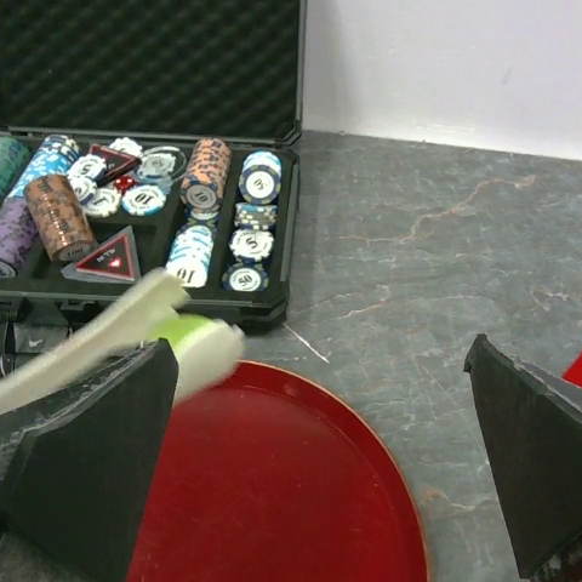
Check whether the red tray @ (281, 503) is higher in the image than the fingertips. no
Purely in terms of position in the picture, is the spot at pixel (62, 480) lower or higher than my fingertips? lower
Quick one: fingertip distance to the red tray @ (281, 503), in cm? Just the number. 26.3
